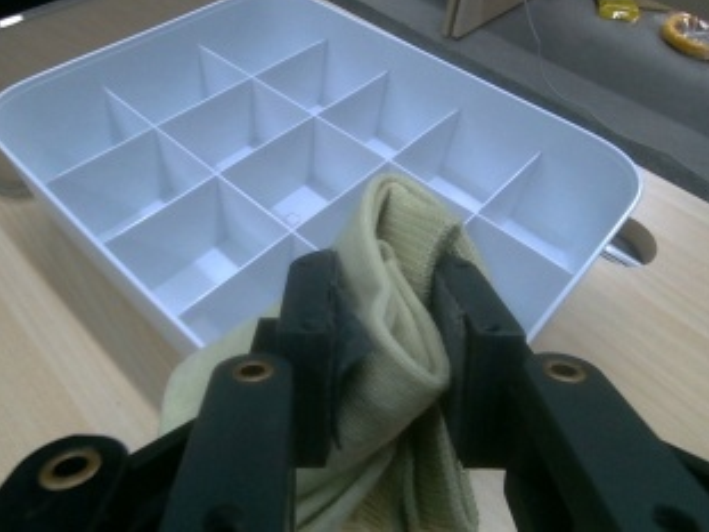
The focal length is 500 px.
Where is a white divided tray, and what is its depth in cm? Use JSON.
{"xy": [156, 192], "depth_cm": 33.3}
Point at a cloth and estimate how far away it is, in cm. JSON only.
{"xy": [390, 485], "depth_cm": 9.4}
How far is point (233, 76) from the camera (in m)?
0.349
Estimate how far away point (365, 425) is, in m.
0.082
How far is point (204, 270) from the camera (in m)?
0.307
